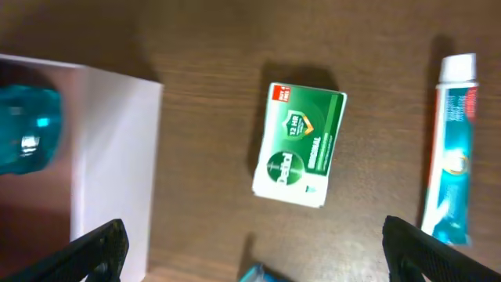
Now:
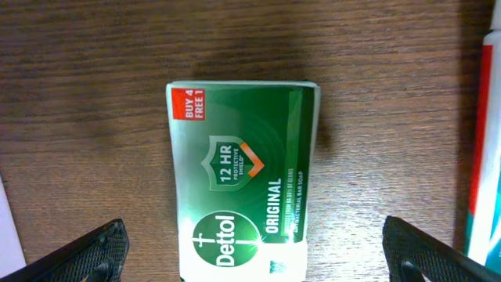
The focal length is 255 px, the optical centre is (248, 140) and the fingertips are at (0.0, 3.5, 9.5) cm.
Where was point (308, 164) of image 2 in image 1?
[335, 132]
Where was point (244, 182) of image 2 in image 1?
[301, 136]
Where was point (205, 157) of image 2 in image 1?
[284, 120]
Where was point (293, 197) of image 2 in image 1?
[325, 149]
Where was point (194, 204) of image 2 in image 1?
[273, 144]
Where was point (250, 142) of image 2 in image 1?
[308, 116]
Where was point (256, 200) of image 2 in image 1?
[305, 147]
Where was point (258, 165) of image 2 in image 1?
[310, 128]
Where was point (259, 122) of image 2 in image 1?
[314, 107]
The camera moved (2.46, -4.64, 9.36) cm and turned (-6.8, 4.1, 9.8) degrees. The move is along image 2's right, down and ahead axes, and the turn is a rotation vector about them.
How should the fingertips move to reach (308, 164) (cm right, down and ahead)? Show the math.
Same point in image 1: (335, 132)
Lens distortion: small
Corrected for the turn = (335, 132) rotated by (6.8, -4.1, -9.8) degrees = (311, 89)
Shift in y = 89 − 164 = -75 px
Pixels from centre = 89 − 140 = -51 px
Depth = (focal length × move down − pixels from centre × move ahead) / shift = (255 × (-4.64) − (-51) × 9.36) / (-75) = (-1183.2 − (-477.36)) / (-75) = -705.84 / (-75) = 9.4 cm
Right of the camera = (x − centre x) × depth / focal length = (308 − 248) × 9.4 / 255 = 2.2 cm
Down from the camera = (y − centre y) × depth / focal length = (164 − 140) × 9.4 / 255 = 0.9 cm
Offset = (right, down, depth) − fingertips = (2.2, 0.9, 9.4) − (0.0, 3.5, 9.5) = (2.2, -2.6, -0.1) cm
If I closed now, would that point be between the fingertips? no
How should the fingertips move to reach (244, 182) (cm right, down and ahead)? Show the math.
Same point in image 1: (301, 136)
Lens distortion: small
Corrected for the turn = (301, 136) rotated by (6.8, -4.1, -9.8) degrees = (279, 98)
Shift in y = 98 − 182 = -84 px
Pixels from centre = 98 − 140 = -42 px
Depth = (focal length × move down − pixels from centre × move ahead) / shift = (255 × (-4.64) − (-42) × 9.36) / (-84) = (-1183.2 − (-393.12)) / (-84) = -790.08 / (-84) = 9.4 cm
Right of the camera = (x − centre x) × depth / focal length = (244 − 248) × 9.4 / 255 = -0.1 cm
Down from the camera = (y − centre y) × depth / focal length = (182 − 140) × 9.4 / 255 = 1.5 cm
Offset = (right, down, depth) − fingertips = (-0.1, 1.5, 9.4) − (0.0, 3.5, 9.5) = (-0.1, -2.0, -0.1) cm
If I closed now, would that point be between the fingertips? maybe
